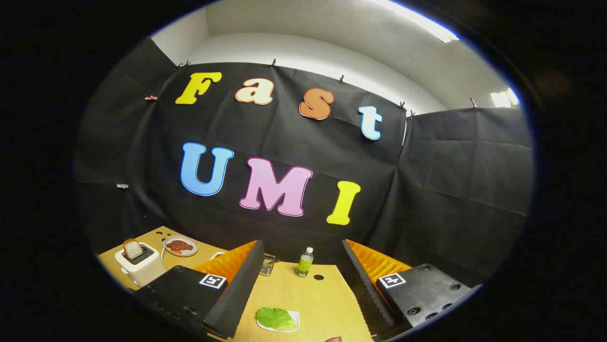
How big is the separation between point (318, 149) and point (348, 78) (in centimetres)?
79.9

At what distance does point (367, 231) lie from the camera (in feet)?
3.029

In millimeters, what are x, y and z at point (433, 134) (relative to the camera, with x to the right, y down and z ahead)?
(840, -286, 757)

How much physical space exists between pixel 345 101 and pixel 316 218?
0.870 metres

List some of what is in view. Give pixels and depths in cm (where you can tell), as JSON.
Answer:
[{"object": "white toaster", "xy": [140, 265]}, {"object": "bright ceiling light", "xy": [418, 20]}, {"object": "table", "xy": [325, 297]}, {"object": "small metal rack", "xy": [267, 264], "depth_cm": 61.4}, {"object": "plate", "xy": [180, 246], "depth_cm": 55.8}, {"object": "small white tray", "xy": [294, 321]}]

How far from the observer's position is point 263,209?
816 millimetres

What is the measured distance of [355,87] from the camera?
976 millimetres

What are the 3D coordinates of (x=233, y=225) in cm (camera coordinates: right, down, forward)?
(-39.7, 34.2, 78.4)

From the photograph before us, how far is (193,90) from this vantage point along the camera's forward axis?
75.5 centimetres

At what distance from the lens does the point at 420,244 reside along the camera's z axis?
0.595 m

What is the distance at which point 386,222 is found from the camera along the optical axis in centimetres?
87.6

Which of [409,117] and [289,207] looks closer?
[289,207]

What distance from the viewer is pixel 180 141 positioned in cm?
73.4

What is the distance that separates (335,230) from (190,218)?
2.924ft

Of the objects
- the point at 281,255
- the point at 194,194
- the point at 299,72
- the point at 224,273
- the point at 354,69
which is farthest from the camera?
the point at 354,69

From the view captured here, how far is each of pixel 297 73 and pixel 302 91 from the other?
19.6 cm

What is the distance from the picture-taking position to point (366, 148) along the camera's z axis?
940mm

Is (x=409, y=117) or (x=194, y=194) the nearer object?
(x=194, y=194)
